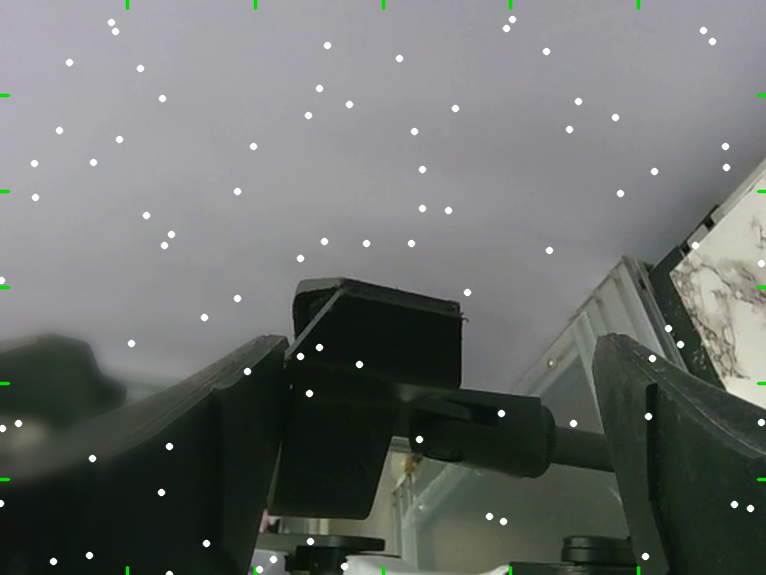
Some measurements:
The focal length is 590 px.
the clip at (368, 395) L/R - Left
